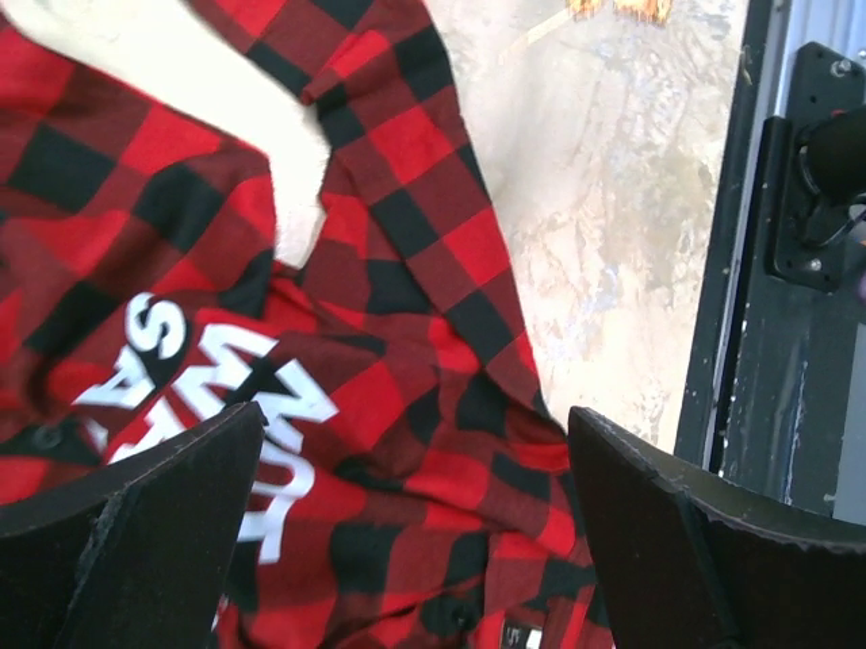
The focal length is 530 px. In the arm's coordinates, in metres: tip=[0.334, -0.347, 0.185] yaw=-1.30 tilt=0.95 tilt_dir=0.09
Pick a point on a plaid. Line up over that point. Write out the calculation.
Plaid: at (428, 527)
Where the gripper would land: (365, 399)
Error right in the image ≈ 0.038 m
Error up in the image ≈ -0.070 m
Image right, in the arm's axes = (cos(yaw), sin(yaw)) = (cos(-1.30), sin(-1.30)) = (0.267, -0.964)
Image up, in the arm's axes = (-sin(yaw), cos(yaw)) = (0.964, 0.267)
Move = error right * image right + error up * image up = 0.038 * (0.267, -0.964) + (-0.070) * (0.964, 0.267) = (-0.057, -0.055) m
Goal = tip + move = (0.334, -0.347) + (-0.057, -0.055) = (0.277, -0.402) m
Length of the move = sqrt((-0.057)^2 + (-0.055)^2) = 0.079 m
Lined up before moving (within 0.02 m)? 0.079 >= 0.02, so no
